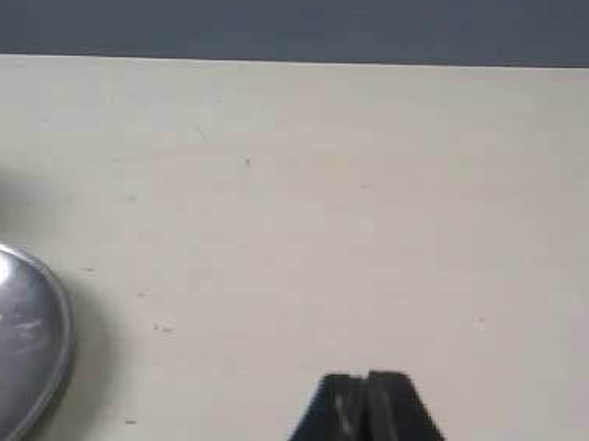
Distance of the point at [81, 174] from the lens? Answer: That's 52.5 cm.
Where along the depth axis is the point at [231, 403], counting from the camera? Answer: Depth: 35.0 cm.
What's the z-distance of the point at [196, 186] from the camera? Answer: Around 50.7 cm.
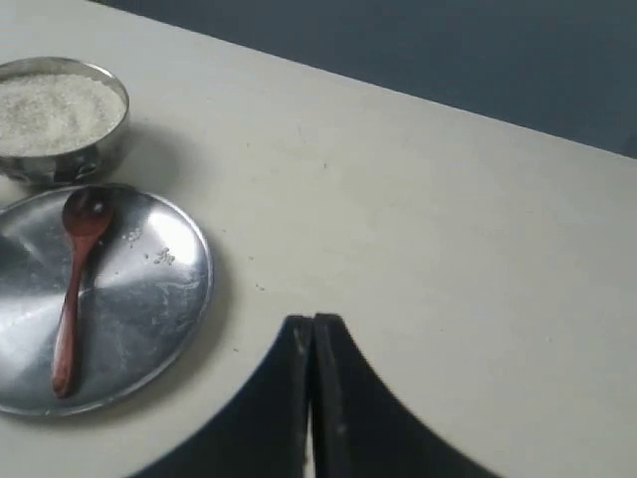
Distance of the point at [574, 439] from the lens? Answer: That's 38.3 cm.
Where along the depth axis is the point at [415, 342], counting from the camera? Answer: Depth: 41.5 cm.
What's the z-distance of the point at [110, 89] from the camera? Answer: Around 47.2 cm.
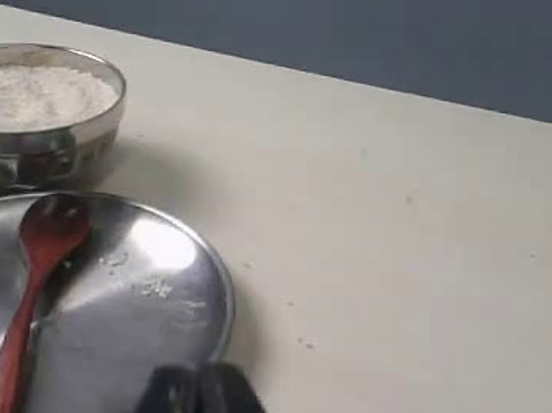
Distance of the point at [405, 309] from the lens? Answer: That's 43.2 cm.
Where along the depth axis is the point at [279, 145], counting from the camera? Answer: Depth: 58.1 cm.
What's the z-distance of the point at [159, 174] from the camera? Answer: Around 52.9 cm.
